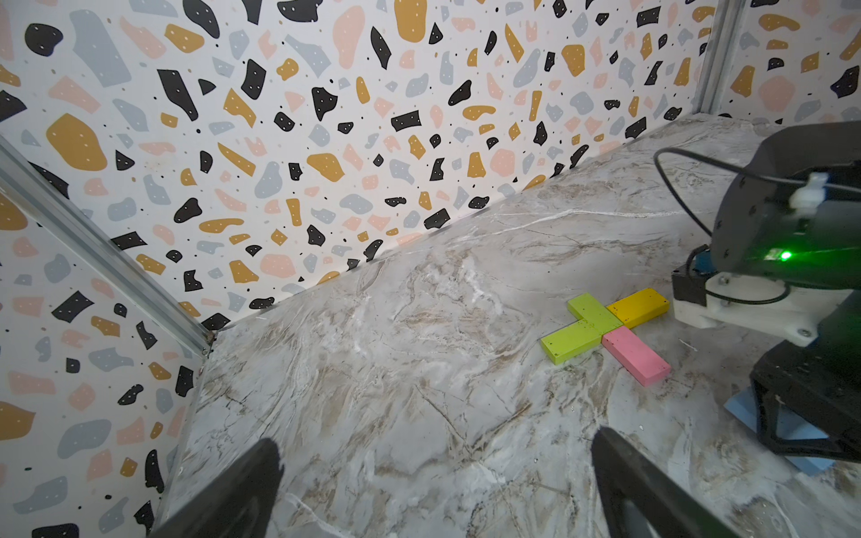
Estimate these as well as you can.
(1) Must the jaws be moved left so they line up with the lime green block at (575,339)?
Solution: no
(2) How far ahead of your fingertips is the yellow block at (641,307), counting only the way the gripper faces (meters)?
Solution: Estimated 0.238 meters.
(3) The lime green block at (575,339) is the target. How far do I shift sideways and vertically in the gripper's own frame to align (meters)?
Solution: It's 0.172 meters to the right and 0.124 meters down.
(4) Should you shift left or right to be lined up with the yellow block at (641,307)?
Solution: Right, I think.
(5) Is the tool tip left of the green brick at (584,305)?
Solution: yes
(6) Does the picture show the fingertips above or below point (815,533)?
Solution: The fingertips appear above point (815,533) in the picture.
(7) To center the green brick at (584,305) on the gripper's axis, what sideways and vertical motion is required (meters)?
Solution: The sideways and vertical offset from the gripper's axis to the green brick at (584,305) is 0.197 meters to the right and 0.107 meters down.
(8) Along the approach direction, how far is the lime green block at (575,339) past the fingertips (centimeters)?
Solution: About 21.5 centimeters, forward only.
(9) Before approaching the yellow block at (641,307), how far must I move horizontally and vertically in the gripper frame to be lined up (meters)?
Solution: Aligning the claw with the yellow block at (641,307) in the end effector's frame takes 0.253 meters to the right and 0.097 meters down.
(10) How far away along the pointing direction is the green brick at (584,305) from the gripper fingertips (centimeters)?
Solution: The green brick at (584,305): 25.7 centimeters.
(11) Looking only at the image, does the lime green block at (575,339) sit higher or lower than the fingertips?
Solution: In the image, the lime green block at (575,339) appears higher than the fingertips.
